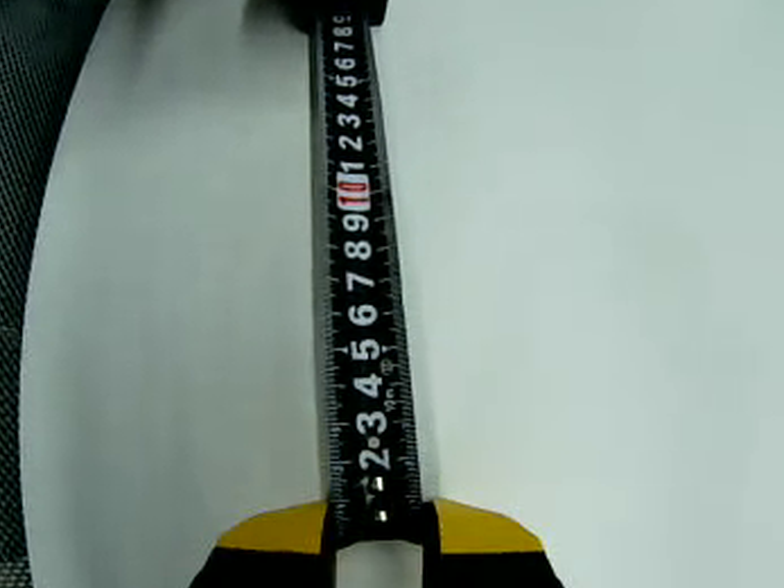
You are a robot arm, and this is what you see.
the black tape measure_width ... 2.2 cm.
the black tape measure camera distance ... 11.0 cm.
